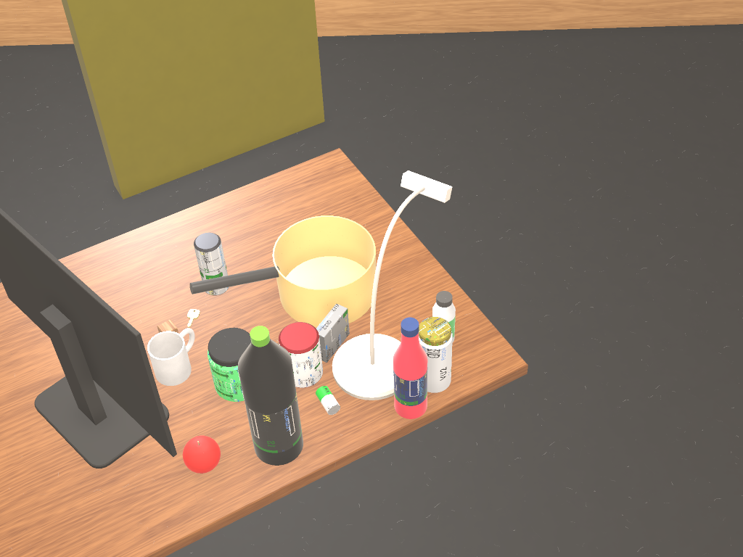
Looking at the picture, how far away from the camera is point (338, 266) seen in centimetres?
218.2

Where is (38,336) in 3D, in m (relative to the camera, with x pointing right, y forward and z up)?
(-0.653, 2.088, -0.113)

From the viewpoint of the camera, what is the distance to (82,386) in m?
1.843

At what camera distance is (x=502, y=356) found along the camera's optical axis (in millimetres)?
2015

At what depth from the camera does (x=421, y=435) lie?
9.930 ft

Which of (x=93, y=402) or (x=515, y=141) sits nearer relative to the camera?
(x=93, y=402)

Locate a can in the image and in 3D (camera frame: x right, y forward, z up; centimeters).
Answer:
(210, 259), at (-31.2, 206.2, 3.7)

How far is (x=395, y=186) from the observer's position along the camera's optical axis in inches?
147.08

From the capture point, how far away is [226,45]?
3535mm

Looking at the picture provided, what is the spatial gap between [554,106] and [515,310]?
103.5cm

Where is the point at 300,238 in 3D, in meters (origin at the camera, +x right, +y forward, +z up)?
(-0.143, 2.145, 0.080)

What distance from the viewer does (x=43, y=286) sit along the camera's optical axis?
1.754m

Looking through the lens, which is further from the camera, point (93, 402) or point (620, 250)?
point (620, 250)

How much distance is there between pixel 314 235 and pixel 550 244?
1.539 meters

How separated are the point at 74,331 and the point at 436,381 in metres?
0.641

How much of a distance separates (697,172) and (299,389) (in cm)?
224.9

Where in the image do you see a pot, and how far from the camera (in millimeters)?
(315,265), 2185 millimeters

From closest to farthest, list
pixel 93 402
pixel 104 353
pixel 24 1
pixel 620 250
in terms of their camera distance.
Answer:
pixel 104 353 < pixel 93 402 < pixel 620 250 < pixel 24 1

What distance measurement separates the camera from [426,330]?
186.6cm
